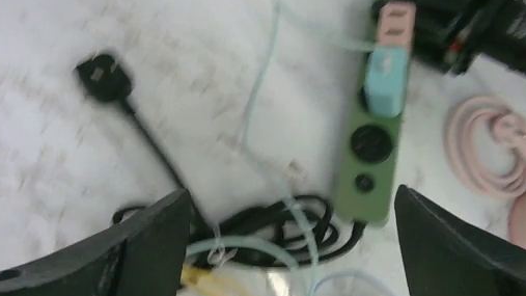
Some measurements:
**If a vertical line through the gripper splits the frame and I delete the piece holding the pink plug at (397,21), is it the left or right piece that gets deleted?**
right

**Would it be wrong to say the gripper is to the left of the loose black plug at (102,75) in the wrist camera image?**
yes

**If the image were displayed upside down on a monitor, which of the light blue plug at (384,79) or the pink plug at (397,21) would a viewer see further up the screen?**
the light blue plug

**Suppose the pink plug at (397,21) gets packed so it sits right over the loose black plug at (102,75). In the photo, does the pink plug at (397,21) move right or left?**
left

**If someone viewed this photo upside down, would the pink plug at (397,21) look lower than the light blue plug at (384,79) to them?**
yes

